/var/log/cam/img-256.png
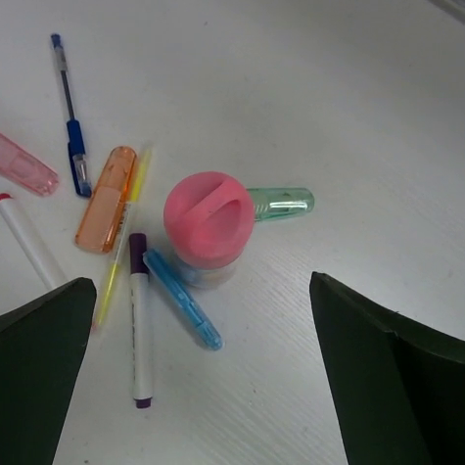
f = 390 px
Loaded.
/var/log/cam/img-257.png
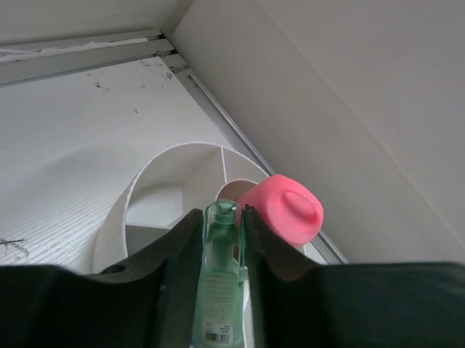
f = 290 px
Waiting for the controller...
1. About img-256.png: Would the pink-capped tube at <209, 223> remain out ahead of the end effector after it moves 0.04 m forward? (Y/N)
N.
